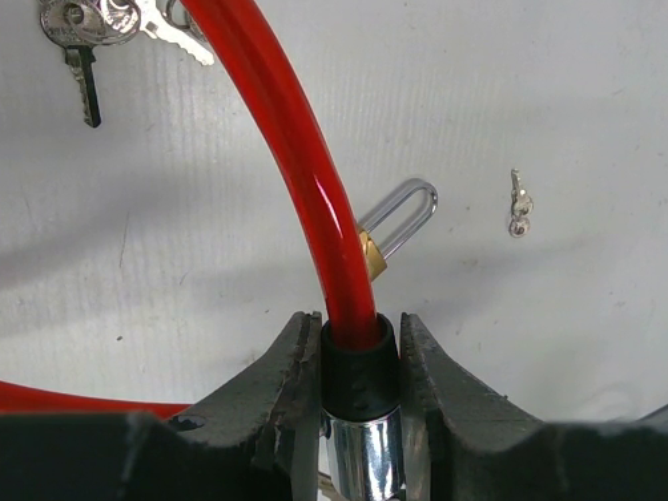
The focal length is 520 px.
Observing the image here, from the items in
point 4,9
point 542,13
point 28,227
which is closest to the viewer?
point 4,9

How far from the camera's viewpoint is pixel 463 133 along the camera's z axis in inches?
11.33

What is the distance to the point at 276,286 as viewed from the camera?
26.2cm

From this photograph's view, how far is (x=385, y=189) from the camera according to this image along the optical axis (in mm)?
274

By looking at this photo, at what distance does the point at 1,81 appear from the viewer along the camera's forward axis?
18.0cm

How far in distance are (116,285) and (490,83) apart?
217 mm

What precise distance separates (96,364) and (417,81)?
0.200 metres

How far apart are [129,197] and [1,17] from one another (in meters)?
0.071

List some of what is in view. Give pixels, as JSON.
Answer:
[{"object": "red cable", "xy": [273, 110]}]

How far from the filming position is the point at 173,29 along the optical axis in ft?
0.652

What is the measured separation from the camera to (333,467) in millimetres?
151

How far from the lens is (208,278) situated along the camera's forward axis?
0.242 meters

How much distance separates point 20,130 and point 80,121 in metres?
0.019

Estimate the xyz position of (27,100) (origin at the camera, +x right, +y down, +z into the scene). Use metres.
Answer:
(-0.105, -0.052, 0.185)

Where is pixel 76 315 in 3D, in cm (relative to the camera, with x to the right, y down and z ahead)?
(-10.5, 2.7, 21.9)

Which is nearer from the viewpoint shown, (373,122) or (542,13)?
(373,122)

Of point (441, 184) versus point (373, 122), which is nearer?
point (373, 122)

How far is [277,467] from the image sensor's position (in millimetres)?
61
